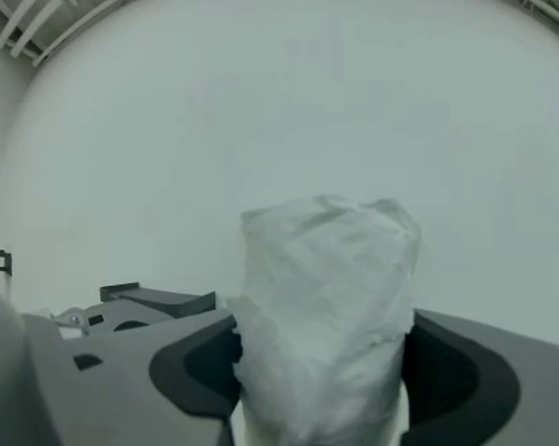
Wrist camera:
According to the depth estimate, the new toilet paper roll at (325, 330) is 7.1cm from the camera.
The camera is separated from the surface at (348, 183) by 28.5cm.
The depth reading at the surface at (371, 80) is 29.8cm.
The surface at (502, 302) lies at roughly 20.5cm from the camera.
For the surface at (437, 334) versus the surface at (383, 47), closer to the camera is the surface at (437, 334).
